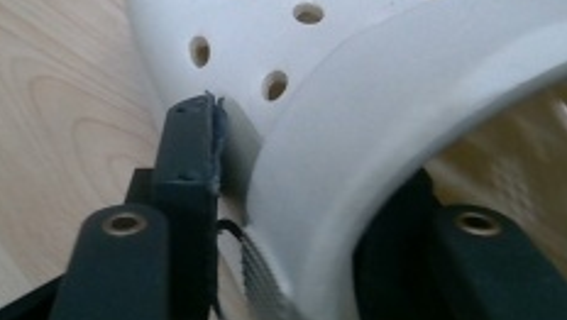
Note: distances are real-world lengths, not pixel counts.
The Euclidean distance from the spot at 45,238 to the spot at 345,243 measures 13 centimeters.
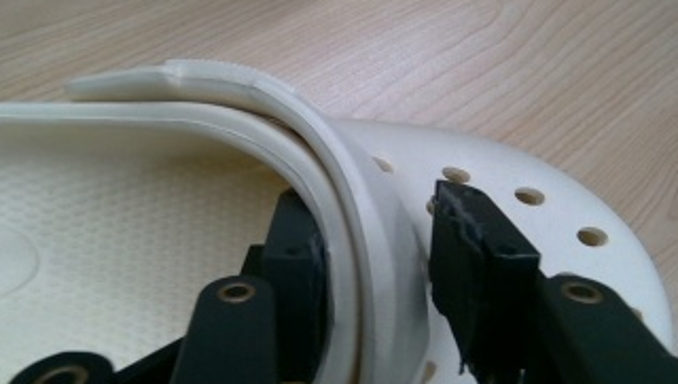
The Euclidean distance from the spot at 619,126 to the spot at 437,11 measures 11 centimeters.
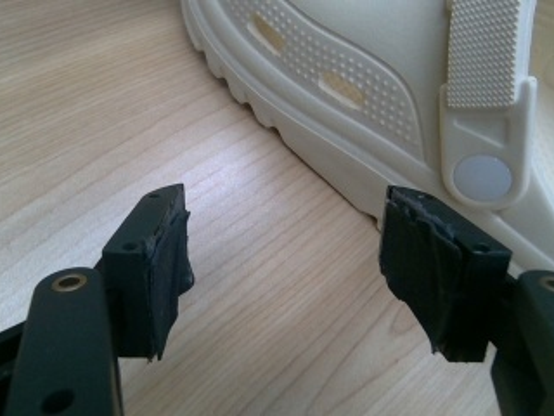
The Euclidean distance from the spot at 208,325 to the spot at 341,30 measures 11 centimeters.
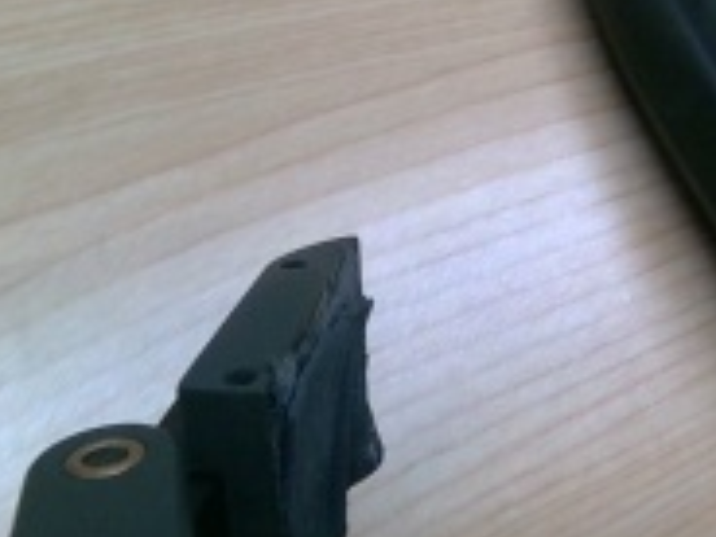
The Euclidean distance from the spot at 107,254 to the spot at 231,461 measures 8 centimeters.
